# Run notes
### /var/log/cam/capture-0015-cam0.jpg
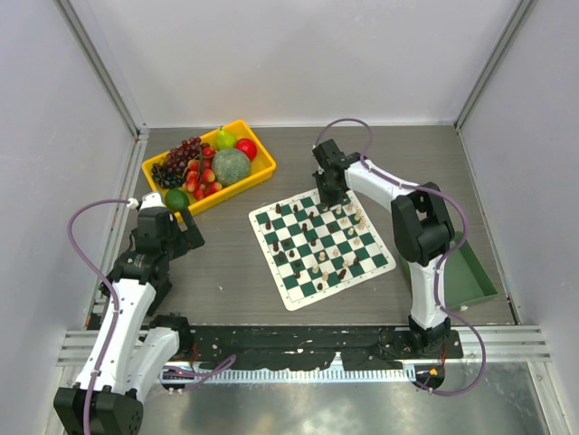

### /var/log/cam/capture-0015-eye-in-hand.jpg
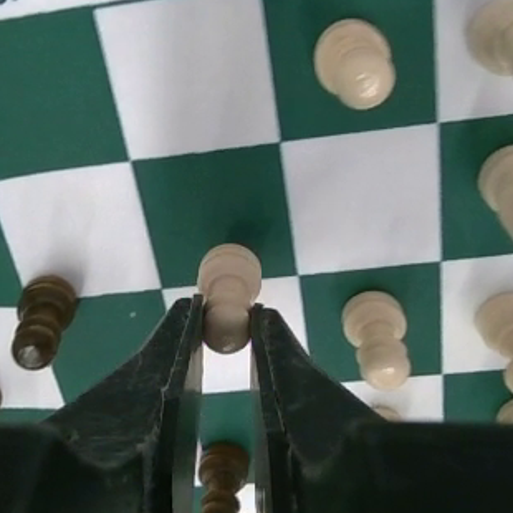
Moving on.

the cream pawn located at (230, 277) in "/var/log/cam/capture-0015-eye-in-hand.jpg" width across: 13 millimeters
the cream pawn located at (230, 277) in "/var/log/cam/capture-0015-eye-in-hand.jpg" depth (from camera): 154 millimeters
